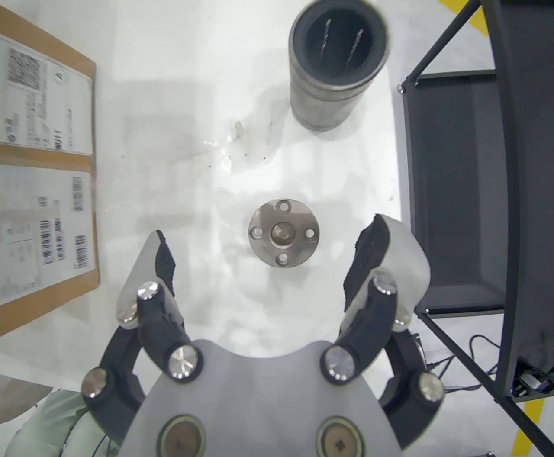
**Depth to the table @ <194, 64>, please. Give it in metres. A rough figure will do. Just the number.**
0.18

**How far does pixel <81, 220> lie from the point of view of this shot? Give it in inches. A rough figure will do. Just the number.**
8

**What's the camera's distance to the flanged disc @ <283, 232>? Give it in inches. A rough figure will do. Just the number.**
6

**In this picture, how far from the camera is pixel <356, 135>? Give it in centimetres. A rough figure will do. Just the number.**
16

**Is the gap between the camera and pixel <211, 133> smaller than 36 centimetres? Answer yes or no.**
yes

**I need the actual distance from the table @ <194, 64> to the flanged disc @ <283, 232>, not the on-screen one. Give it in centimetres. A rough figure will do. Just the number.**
17

